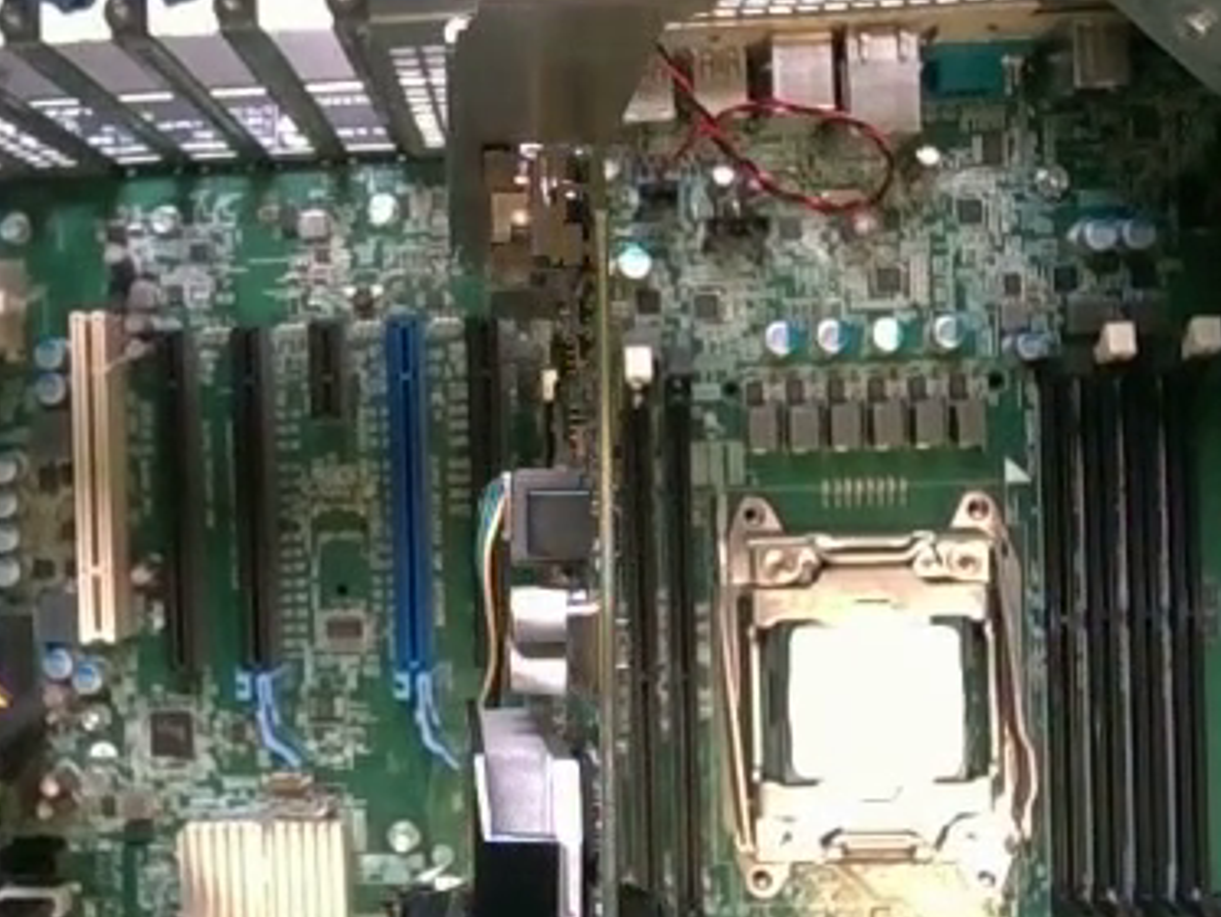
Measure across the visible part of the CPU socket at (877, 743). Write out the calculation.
Physical span ~ 8.2 cm
Edges: (872, 534), (881, 859)
Apparent span = sqrt((881 - 872)**2 + (859 - 534)**2) = 325 px
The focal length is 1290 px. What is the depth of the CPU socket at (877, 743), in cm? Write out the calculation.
Depth = focal length * physical span / apparent span = 1290 * 8.2 / 325 = 32.5 cm
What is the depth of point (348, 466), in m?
0.342
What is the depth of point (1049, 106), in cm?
32.2
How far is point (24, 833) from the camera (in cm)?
34.8
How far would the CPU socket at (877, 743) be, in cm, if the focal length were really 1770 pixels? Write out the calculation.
Depth = focal length * physical span / apparent span = 1770 * 8.2 / 325 = 44.7 cm
